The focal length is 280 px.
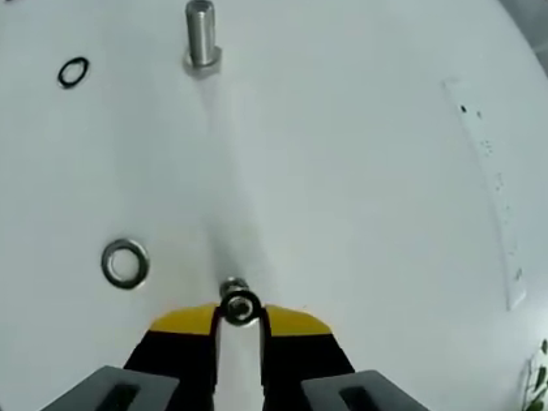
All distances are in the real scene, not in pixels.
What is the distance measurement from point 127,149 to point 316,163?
0.463 feet

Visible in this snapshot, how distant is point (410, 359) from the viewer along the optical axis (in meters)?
0.200

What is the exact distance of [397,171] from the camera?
0.726 ft

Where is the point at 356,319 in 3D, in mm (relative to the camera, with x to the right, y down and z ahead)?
(66, 87, 195)

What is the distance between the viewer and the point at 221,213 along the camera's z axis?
0.186 metres

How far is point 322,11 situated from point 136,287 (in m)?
0.309

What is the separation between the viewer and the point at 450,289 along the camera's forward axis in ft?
0.718

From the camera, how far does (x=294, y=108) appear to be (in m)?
0.209

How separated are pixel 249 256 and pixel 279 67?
0.154 metres

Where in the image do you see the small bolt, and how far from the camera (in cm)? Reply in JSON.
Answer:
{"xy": [238, 302], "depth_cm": 11.9}

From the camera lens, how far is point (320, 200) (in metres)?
0.202

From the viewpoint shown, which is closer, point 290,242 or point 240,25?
point 290,242

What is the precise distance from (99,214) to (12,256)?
9.4 cm

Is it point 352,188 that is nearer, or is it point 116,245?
point 116,245

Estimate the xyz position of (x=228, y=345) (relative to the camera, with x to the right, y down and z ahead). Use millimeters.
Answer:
(-28, 97, 173)

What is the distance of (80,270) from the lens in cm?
15.8

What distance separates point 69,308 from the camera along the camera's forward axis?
152mm
